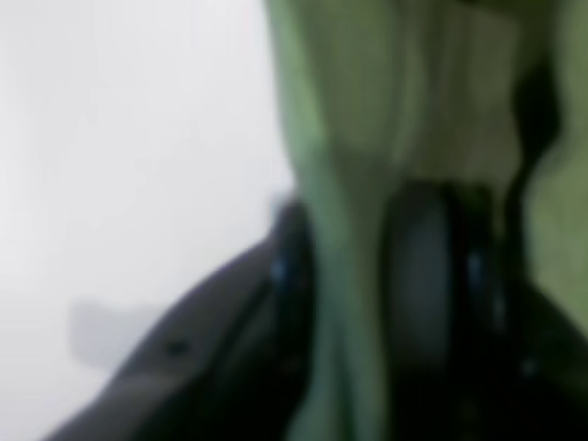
* **closest between point column 168, row 193 and point column 234, row 343:** point column 234, row 343
* **direct distance point column 143, row 196–point column 82, row 3:** 3.3 cm
* **estimated depth of point column 172, row 205:** 13.9 cm
* **camera depth of point column 112, row 321:** 14.3 cm
* **point column 76, row 14 depth:** 13.5 cm
* **Euclidean distance point column 172, row 205 to point column 168, row 193:** 0.2 cm
* **true distance point column 112, row 321 to point column 76, row 14:** 5.4 cm
* **depth reading for point column 143, row 196:** 14.0 cm
